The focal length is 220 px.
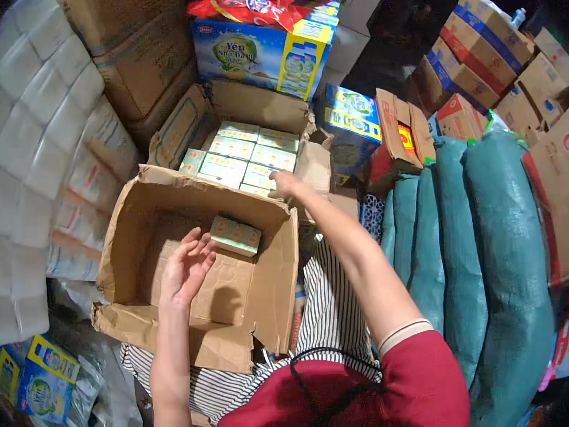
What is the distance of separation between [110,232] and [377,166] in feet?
3.443

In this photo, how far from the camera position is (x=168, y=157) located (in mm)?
563

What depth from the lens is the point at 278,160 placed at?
2.246 feet

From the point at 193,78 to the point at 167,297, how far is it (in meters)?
0.626

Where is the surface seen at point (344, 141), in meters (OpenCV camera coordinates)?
(0.213, -0.252, 0.726)

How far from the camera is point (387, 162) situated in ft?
3.149

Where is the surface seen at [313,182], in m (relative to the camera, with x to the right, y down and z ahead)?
(0.075, -0.080, 0.565)

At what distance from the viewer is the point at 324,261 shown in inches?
18.07

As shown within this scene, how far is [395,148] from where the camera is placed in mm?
807

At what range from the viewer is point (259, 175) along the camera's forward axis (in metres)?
0.652

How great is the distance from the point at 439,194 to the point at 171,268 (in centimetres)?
79.3

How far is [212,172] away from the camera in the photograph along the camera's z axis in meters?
0.631

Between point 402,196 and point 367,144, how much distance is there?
0.313m

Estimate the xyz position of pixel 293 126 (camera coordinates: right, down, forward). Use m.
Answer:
(0.032, -0.288, 0.691)

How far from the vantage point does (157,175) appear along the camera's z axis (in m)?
0.376

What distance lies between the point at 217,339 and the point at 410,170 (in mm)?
913

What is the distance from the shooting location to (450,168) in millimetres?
562

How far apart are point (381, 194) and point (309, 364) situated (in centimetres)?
91.8
